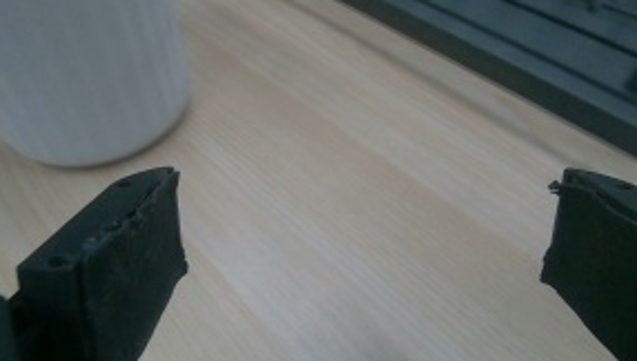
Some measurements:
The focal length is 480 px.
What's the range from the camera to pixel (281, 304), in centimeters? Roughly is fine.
16 centimeters
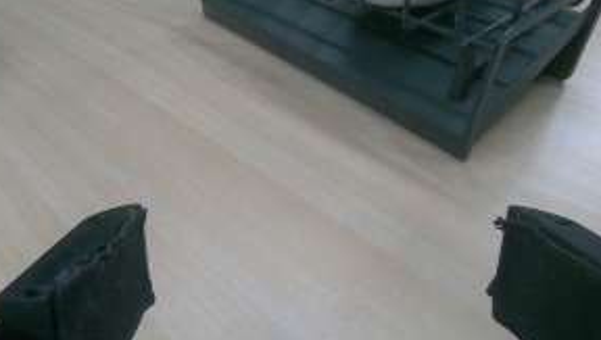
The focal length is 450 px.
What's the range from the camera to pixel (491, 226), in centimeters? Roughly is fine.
19 centimeters
